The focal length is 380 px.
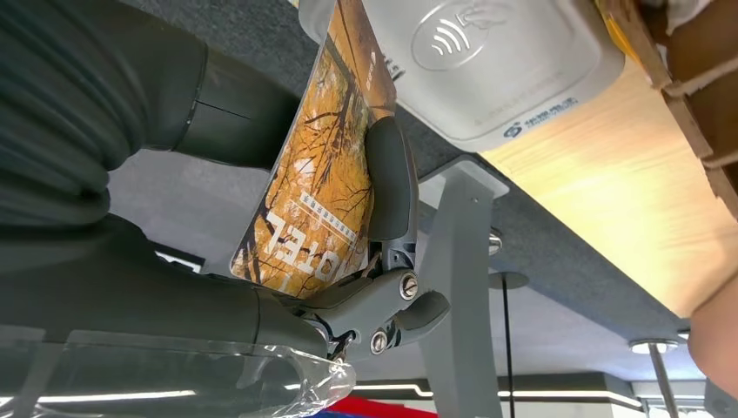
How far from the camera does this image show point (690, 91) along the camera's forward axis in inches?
4.21

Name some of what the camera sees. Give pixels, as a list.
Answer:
- grey card reader (487, 61)
- orange printed card (318, 166)
